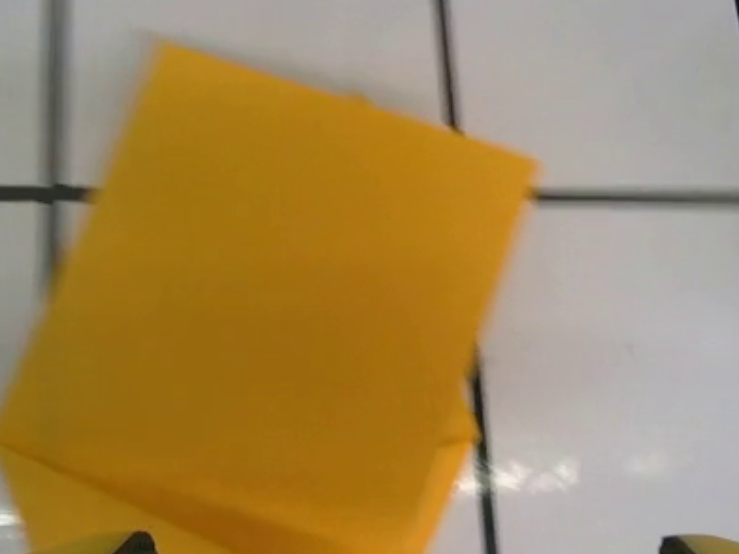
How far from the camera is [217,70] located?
173 millimetres

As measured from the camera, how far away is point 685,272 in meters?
0.206

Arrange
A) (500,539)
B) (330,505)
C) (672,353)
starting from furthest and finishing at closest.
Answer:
1. (672,353)
2. (500,539)
3. (330,505)

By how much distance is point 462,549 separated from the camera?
0.580 feet

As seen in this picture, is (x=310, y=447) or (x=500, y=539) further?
(x=500, y=539)

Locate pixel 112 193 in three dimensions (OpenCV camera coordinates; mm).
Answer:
(-58, -19, 172)

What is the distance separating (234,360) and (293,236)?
0.030 m

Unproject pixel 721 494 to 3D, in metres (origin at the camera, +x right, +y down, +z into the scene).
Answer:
(0.094, 0.058, 0.193)

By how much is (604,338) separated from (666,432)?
0.030 m

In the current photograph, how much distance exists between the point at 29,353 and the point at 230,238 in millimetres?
52

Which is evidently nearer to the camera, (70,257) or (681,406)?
(70,257)

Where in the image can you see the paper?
(268, 368)

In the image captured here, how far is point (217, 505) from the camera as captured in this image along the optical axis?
0.155 metres

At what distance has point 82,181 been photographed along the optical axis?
17.8cm

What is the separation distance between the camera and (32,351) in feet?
0.547

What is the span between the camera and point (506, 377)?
0.188 metres

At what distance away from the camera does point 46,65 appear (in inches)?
7.18

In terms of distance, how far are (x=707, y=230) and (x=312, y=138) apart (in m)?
0.120
